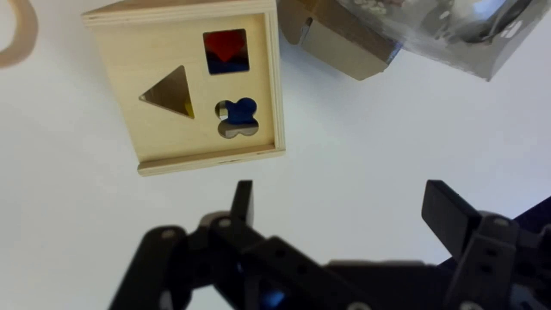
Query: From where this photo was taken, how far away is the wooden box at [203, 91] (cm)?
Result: 26.7 cm
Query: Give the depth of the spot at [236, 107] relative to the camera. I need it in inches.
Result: 11.2 in
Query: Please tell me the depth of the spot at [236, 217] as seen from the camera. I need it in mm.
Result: 120 mm
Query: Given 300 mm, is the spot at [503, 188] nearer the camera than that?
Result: no
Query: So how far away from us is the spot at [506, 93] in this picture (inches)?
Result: 19.0 in
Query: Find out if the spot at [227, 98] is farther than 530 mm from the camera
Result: no
